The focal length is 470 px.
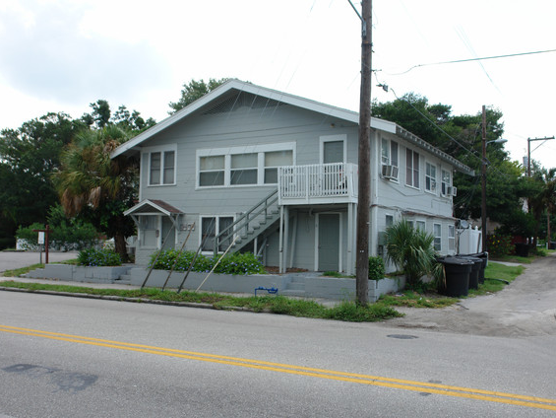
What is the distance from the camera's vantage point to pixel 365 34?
37.8ft

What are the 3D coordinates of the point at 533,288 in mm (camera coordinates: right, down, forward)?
(9443, 2924, 17265)

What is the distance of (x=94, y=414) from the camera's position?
4496 millimetres

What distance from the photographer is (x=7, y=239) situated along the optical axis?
47.0 meters

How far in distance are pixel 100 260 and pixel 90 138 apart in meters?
5.52

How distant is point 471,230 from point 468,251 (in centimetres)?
137

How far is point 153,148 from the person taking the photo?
20563 millimetres

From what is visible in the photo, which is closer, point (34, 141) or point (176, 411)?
point (176, 411)

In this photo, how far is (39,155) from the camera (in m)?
47.8

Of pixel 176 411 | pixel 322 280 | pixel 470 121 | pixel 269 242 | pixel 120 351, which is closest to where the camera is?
pixel 176 411

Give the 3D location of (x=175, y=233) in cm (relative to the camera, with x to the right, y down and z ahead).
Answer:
(-424, 100, 1939)

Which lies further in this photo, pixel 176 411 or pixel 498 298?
pixel 498 298

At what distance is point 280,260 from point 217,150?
565 centimetres

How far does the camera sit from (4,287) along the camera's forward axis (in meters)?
16.3

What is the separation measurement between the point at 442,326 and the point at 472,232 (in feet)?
61.7

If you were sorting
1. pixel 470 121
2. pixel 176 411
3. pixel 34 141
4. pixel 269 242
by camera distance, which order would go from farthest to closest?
pixel 34 141, pixel 470 121, pixel 269 242, pixel 176 411

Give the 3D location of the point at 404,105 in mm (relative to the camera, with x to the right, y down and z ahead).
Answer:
(9278, -7514, 34187)

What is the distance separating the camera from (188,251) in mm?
16641

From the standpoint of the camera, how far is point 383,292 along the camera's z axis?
14008 millimetres

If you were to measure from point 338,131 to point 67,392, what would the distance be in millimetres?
13361

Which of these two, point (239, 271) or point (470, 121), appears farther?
point (470, 121)

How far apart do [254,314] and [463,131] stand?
2899cm

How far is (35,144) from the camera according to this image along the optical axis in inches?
2005
